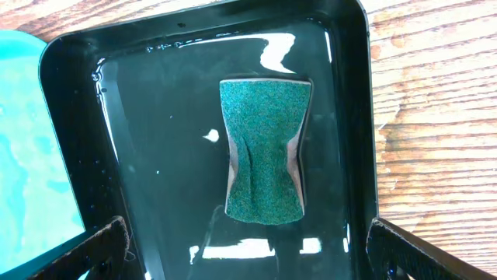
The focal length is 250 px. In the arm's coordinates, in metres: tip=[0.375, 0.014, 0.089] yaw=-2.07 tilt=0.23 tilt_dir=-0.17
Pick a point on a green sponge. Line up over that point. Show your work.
Green sponge: pixel (264, 148)
Where the gripper would land: (254, 172)
Offset right in the image ≈ 0.006 m
Offset up in the image ≈ 0.016 m
Image right, in the arm's axes = (cos(yaw), sin(yaw)) = (cos(-2.07), sin(-2.07)) = (-0.479, -0.878)
Image up, in the arm's axes = (-sin(yaw), cos(yaw)) = (0.878, -0.479)
Move = offset right * image right + offset up * image up = 0.006 * (-0.479, -0.878) + 0.016 * (0.878, -0.479) = (0.011, -0.013) m
Target = tip + move = (0.375, 0.014) + (0.011, -0.013) = (0.386, 0.001) m
Distance to move = sqrt(0.011^2 + (-0.013)^2) = 0.017 m
Already lined up (within 0.02 m)? 0.017 < 0.02, so yes
